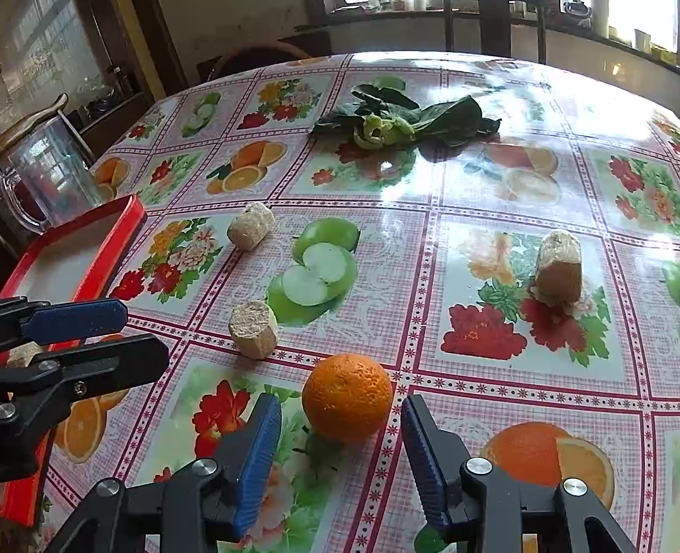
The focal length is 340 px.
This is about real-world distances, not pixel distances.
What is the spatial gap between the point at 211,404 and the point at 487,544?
0.456ft

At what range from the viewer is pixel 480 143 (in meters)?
0.262

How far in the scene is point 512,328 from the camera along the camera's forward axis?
14.9cm

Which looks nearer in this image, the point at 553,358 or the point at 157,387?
the point at 553,358

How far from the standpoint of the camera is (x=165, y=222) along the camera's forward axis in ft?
0.930

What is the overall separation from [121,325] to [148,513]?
12.2 cm

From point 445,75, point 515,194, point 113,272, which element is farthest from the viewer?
point 445,75

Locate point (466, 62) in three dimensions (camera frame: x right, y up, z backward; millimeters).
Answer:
(158, 278, -348)

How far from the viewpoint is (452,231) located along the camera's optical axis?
0.202 meters

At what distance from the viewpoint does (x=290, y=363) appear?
0.158m

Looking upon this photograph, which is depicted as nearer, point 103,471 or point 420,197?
point 103,471

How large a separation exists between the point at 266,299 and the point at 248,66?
5.832 feet

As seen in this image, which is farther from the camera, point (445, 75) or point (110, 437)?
point (445, 75)

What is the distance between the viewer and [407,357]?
0.490 feet

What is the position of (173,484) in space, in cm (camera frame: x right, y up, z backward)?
(-4.0, -4.8, -6.2)

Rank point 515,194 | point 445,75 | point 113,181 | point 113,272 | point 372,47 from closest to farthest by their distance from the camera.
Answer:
point 515,194 → point 113,272 → point 445,75 → point 113,181 → point 372,47

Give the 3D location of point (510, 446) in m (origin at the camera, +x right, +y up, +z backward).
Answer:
(0.069, -0.066, -0.111)

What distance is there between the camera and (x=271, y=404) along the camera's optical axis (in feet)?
0.348

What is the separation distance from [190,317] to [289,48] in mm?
1655

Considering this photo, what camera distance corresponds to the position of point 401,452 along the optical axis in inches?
4.70

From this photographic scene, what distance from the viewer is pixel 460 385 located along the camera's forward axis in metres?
0.135

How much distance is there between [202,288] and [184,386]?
0.070 metres

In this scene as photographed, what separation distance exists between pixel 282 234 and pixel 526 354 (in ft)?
0.554
